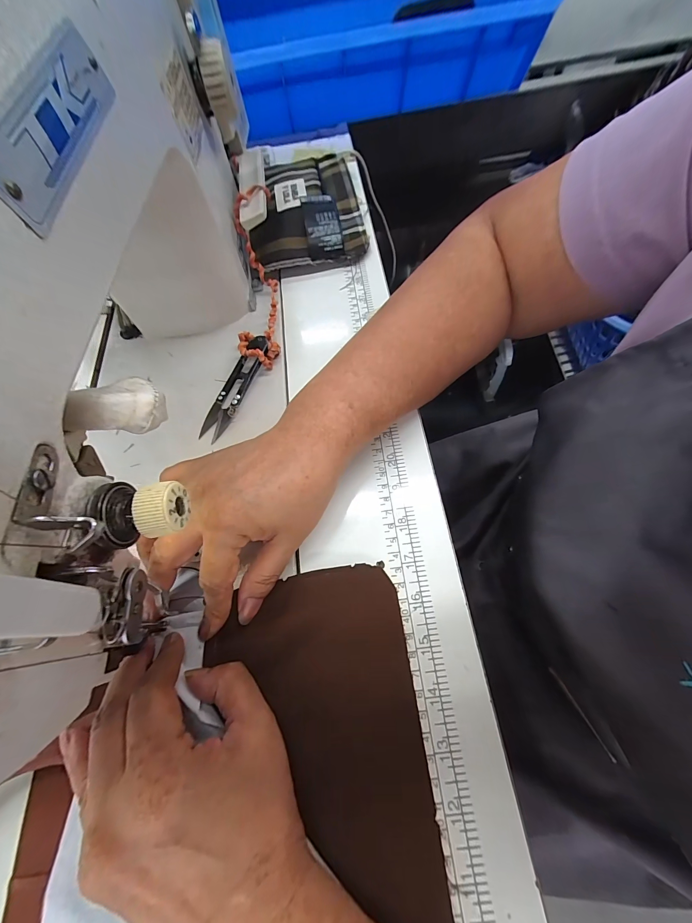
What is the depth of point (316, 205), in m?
0.360
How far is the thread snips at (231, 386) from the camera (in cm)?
28.5
